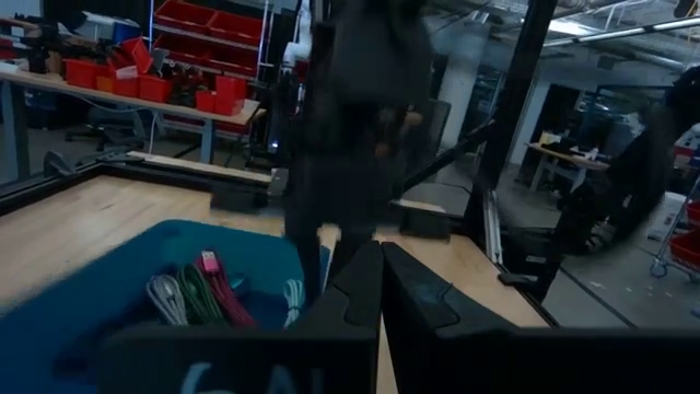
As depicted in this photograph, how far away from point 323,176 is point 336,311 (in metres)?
0.172

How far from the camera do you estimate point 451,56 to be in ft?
15.119

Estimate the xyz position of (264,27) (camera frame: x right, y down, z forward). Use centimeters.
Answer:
(-88.4, -172.1, 352.5)

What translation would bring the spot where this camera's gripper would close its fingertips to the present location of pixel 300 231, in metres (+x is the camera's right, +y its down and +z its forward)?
(-0.048, 0.004, 0.150)

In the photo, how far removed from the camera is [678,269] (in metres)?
3.305

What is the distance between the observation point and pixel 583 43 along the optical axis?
4377mm

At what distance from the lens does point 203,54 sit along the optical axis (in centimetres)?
360.8

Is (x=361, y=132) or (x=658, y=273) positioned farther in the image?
(x=658, y=273)

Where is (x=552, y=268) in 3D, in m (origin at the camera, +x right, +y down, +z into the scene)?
(0.437, 0.150, 0.767)

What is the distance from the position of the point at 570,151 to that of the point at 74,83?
508.2 centimetres

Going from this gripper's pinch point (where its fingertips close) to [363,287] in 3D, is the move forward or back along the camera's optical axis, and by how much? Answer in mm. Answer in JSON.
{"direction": "back", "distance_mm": 35}

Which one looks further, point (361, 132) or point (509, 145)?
point (509, 145)

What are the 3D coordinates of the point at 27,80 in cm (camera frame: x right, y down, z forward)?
(-177.0, -65.1, 191.3)

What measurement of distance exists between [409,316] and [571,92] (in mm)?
5418

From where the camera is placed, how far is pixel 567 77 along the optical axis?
14.803ft

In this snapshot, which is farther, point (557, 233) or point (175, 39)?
point (175, 39)

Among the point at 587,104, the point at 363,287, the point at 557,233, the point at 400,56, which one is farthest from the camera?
the point at 587,104

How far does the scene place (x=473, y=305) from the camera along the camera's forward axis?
0.218 ft

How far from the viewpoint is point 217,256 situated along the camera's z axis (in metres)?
0.343

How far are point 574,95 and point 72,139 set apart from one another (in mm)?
5691

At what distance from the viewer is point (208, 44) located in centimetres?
358.7

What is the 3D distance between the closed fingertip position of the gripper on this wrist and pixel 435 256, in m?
0.526

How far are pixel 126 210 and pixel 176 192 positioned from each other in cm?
11.6

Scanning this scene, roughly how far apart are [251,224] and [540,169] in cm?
473.7

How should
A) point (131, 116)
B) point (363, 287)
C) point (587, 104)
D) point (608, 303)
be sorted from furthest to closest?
point (587, 104), point (131, 116), point (608, 303), point (363, 287)

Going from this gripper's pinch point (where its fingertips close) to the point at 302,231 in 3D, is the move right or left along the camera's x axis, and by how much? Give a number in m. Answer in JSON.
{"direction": "left", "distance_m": 0.047}

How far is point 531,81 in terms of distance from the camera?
0.642 m
